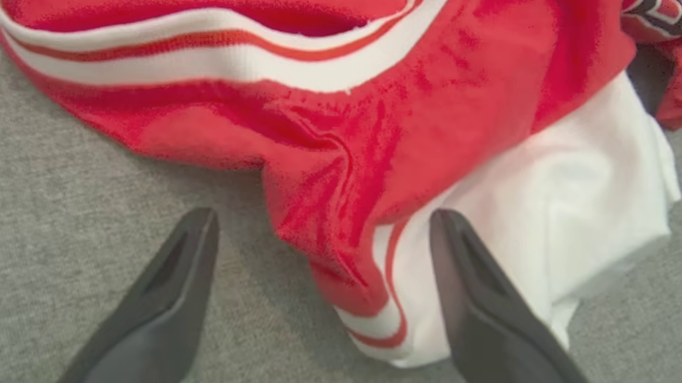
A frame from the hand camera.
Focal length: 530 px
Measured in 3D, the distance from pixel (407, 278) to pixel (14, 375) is 3.1in.
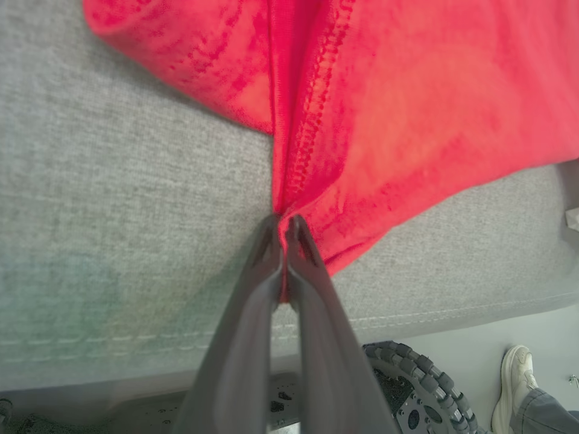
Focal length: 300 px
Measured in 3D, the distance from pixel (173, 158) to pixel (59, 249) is 1.4in.
